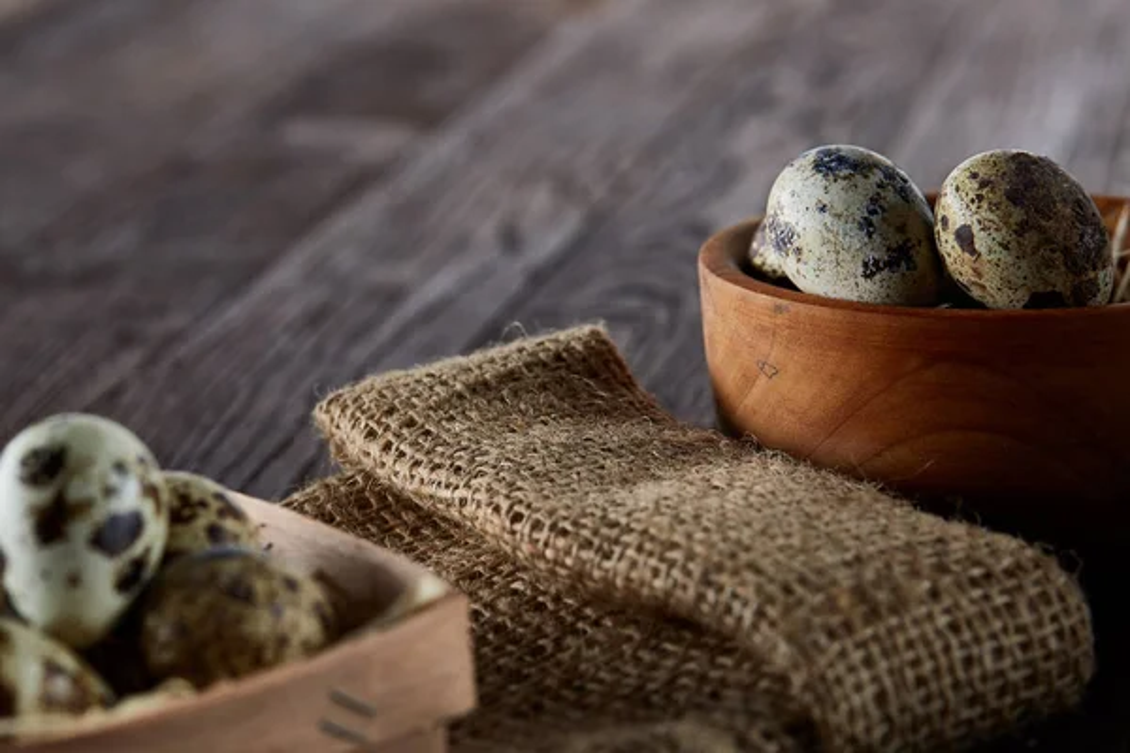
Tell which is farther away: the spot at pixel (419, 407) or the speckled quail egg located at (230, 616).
spot at pixel (419, 407)

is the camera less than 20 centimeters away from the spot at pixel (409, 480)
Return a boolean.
false

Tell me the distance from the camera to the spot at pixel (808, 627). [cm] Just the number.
45.8

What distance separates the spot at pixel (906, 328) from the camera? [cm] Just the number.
52.0

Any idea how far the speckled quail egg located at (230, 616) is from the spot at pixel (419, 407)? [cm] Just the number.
14.5

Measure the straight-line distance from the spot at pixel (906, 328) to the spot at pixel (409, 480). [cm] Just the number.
10.8

